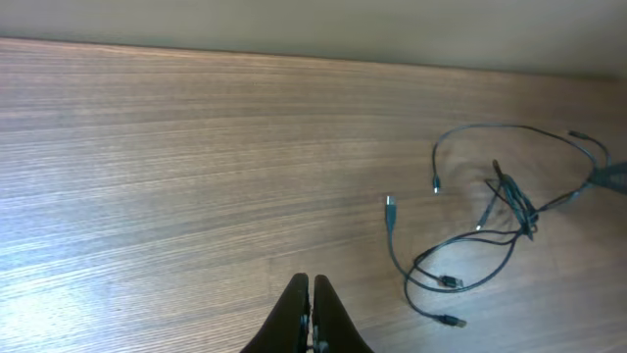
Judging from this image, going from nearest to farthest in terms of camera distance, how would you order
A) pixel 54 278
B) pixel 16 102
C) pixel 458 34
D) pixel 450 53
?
pixel 54 278 < pixel 16 102 < pixel 458 34 < pixel 450 53

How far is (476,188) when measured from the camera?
51.4 cm

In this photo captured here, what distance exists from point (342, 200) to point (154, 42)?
1.051 feet

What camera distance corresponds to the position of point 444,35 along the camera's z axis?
500 millimetres

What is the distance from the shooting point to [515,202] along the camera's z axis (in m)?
0.499

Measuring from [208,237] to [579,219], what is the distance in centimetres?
64.4

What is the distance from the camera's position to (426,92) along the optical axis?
53.9cm

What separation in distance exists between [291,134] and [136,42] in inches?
9.01

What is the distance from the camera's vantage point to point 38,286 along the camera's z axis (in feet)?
0.984

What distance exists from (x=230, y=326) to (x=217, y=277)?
5.3 centimetres

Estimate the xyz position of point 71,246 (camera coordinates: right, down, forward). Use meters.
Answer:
(-0.245, 0.070, 0.317)

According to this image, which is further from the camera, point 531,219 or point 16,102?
point 531,219

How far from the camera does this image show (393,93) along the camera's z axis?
51.4 centimetres

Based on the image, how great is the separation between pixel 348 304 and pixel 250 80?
321 mm

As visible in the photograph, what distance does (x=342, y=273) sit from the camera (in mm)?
401

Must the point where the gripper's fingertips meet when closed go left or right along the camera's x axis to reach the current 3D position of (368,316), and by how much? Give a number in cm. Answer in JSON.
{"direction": "right", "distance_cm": 7.0}

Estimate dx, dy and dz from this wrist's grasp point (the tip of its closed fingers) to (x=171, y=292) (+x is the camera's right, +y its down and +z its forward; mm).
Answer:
(-149, 88, 238)

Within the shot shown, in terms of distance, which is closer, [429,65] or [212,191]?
[212,191]

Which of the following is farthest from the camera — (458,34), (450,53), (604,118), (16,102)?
(604,118)

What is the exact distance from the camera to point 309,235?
1.313ft

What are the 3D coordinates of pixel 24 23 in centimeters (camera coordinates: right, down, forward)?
(-32.0, -17.1, 34.9)

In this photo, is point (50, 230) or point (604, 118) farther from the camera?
point (604, 118)

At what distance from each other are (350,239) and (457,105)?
32.2cm

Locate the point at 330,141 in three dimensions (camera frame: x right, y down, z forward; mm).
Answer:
(24, -50, 450)

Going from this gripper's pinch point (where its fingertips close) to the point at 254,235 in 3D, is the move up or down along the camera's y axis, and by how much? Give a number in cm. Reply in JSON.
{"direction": "down", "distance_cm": 3.6}

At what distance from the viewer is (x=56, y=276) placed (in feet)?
1.005

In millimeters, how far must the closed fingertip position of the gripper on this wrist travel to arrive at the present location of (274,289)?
293
